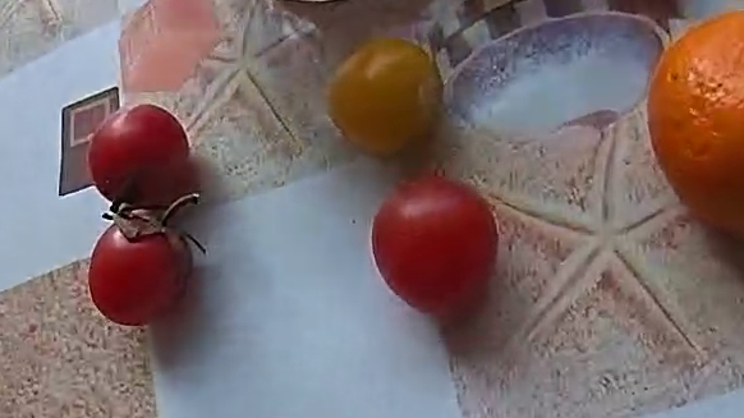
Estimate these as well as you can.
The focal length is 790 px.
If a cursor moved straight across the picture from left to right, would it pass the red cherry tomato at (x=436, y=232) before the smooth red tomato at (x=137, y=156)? No.
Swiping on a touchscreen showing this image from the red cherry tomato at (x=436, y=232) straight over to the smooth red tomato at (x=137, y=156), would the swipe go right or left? Left.
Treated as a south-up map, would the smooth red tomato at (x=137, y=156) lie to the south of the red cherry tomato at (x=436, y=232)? Yes.
